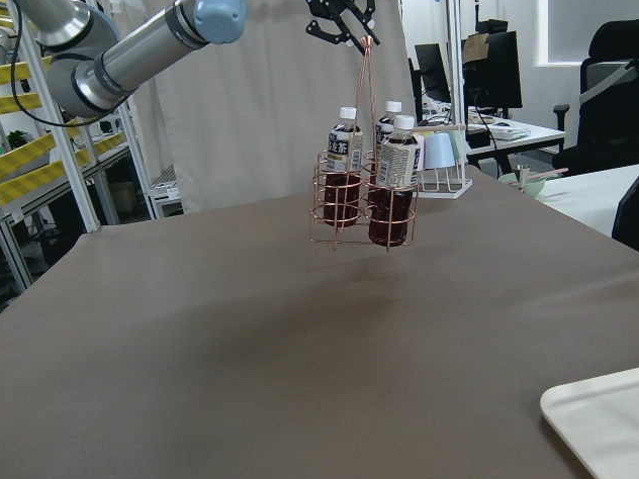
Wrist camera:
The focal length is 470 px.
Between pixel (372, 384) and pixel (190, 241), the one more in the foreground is pixel (372, 384).
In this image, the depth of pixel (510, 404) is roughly 514 millimeters.
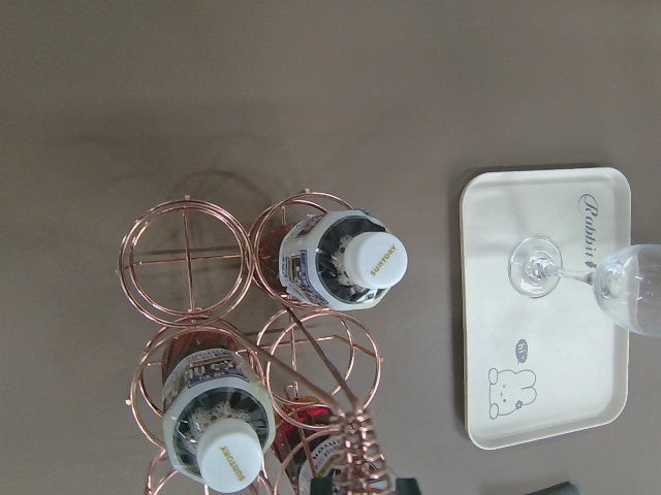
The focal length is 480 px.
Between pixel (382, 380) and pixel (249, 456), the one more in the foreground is pixel (249, 456).
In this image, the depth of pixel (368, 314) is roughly 493 millimeters.
